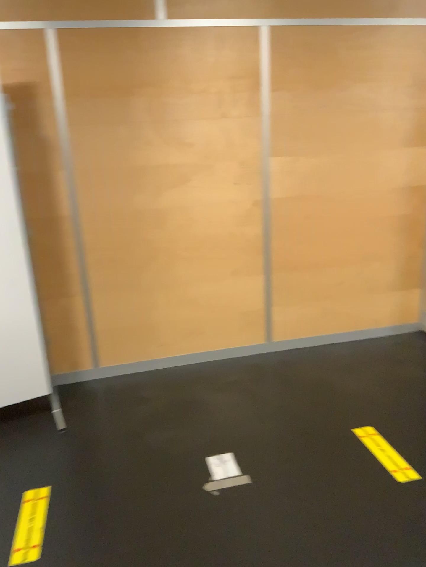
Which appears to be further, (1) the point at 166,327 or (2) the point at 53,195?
(1) the point at 166,327

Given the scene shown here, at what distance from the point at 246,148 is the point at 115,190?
0.83 meters

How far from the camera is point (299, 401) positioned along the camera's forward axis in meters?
2.69

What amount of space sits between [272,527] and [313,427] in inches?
27.5

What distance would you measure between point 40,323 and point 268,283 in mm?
1453

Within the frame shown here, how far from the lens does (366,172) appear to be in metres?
3.05

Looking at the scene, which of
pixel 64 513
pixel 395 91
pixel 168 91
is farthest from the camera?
pixel 395 91

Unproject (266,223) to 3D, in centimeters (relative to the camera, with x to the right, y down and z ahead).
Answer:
(35, -35, 305)

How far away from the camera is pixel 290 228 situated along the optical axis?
10.2 feet

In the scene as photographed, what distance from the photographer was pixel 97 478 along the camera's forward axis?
2.14m

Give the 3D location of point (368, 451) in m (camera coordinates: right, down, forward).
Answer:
(0.73, 0.82, 2.22)

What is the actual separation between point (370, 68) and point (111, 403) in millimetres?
2542

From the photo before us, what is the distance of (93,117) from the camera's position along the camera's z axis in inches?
104

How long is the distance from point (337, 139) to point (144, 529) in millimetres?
2418

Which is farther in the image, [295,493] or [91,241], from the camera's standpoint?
[91,241]

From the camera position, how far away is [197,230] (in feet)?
9.70

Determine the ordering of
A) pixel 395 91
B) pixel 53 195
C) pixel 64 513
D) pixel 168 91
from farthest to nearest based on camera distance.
pixel 395 91 → pixel 168 91 → pixel 53 195 → pixel 64 513

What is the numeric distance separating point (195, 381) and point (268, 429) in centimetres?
69

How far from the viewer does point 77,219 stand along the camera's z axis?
2.79 meters

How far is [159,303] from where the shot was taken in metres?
3.04

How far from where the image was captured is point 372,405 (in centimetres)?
262

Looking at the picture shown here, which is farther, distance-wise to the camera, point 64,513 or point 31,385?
point 31,385

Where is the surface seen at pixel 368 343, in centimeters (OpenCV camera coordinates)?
(110, 47, 333)
